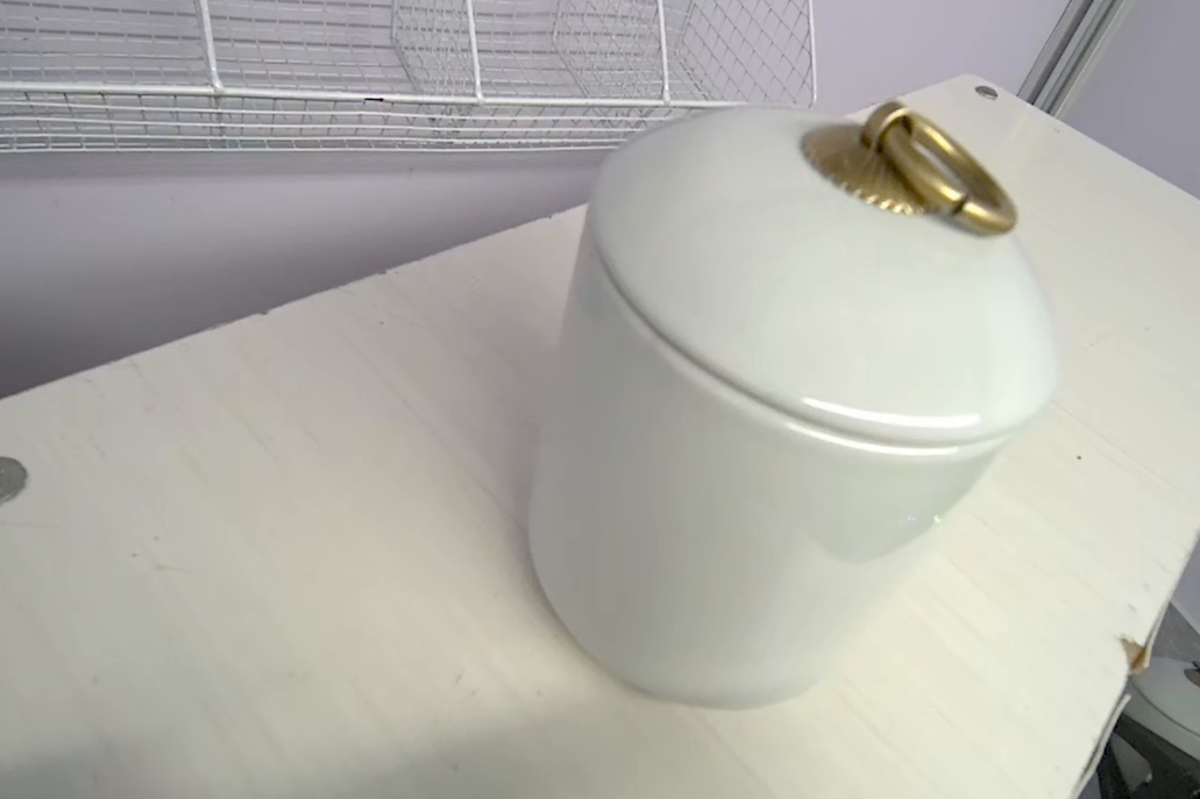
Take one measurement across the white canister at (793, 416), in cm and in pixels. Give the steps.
Physical size ≈ 6.3 cm
Edges: (581, 243), (931, 529)
Size in the image = √((931 − 581)² + (529 − 243)²) = 452 px
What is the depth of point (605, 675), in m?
0.151
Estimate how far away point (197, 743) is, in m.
0.127
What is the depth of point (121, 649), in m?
0.133
